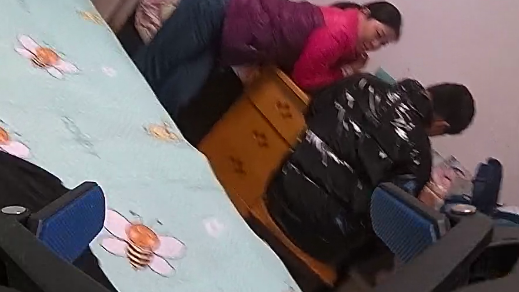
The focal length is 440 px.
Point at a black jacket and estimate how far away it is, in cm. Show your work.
Location: (366, 126)
Opposite edges: (282, 228), (422, 87)
Span in pixels = √((422 - 282)² + (228 - 87)²) = 199 px
Physical span ≈ 57.2 cm
Depth = focal length · physical span / span in pixels = 440 · 57.2 / 199 = 126.5 cm
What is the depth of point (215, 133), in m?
1.834
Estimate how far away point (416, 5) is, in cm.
198.7
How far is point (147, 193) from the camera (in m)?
0.874
